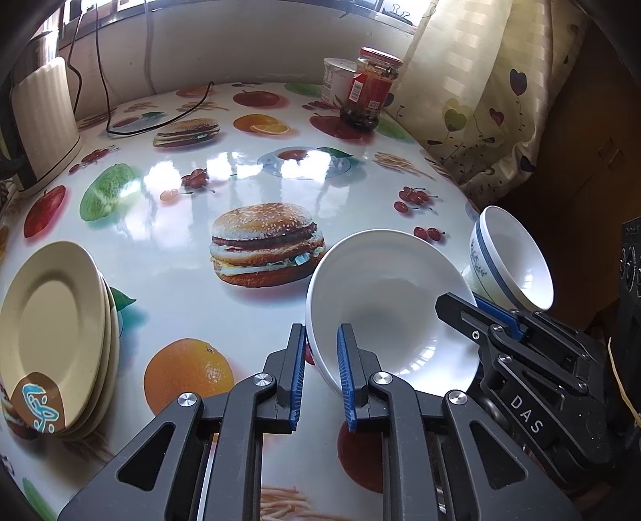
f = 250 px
the red-labelled jar at pixel 370,92 / the white tub at pixel 336,77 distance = 9 cm
the fruit-print table at pixel 240,168 distance to camera = 24 cm
the plain white bowl at pixel 392,313 depth value = 15 cm
lens-to-point 482,155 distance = 46 cm
